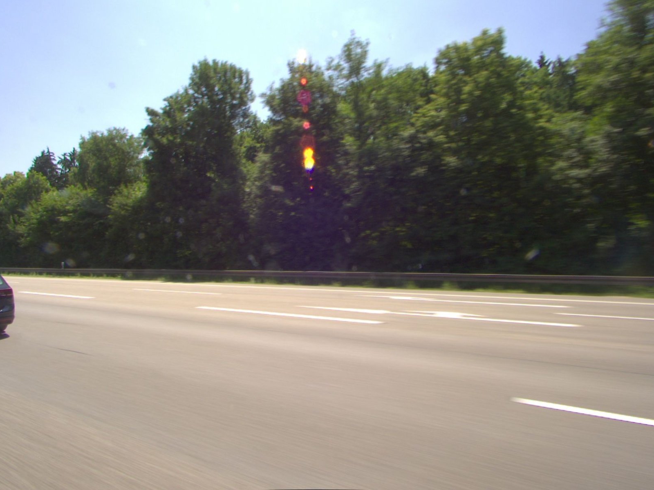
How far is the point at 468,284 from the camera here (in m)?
21.5

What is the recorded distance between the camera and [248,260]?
1235 inches

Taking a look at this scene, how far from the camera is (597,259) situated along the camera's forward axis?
20.1 meters

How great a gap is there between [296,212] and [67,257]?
30252 millimetres

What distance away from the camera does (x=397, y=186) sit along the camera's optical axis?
2536 centimetres

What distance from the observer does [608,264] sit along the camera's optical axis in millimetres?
19602

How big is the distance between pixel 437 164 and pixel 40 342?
21.2 m

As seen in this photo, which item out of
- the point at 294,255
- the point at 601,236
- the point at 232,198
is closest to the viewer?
the point at 601,236

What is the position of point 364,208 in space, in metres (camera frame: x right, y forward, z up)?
(2.52, 27.48, 2.40)

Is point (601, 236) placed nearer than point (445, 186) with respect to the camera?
Yes

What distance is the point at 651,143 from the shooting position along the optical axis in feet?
63.6

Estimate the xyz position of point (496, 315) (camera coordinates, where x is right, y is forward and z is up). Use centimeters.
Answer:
(436, 1052, -176)

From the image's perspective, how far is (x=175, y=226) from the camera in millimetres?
35269

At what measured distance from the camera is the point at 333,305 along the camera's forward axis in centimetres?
1259

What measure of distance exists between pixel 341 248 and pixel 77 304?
56.6ft

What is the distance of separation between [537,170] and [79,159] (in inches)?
3124

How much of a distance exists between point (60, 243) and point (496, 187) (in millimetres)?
44684

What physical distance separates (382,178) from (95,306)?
17453mm

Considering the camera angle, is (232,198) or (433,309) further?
(232,198)

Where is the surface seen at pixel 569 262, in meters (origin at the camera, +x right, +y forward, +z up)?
(12.28, 20.81, -0.87)

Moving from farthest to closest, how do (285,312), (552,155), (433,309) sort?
1. (552,155)
2. (433,309)
3. (285,312)

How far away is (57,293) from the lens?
16518 mm

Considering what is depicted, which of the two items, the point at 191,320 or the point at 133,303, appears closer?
the point at 191,320
